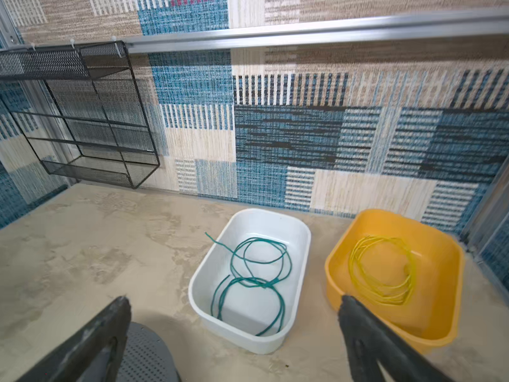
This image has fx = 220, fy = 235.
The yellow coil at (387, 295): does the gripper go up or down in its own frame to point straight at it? down
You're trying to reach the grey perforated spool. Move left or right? left
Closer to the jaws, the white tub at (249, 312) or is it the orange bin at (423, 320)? white tub
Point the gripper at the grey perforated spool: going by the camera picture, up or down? down
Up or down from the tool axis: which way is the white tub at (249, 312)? down
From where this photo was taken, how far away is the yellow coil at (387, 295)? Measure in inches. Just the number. 14.6
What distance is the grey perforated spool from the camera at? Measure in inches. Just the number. 9.9
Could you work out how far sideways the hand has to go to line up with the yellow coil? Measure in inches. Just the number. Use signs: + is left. -10.5
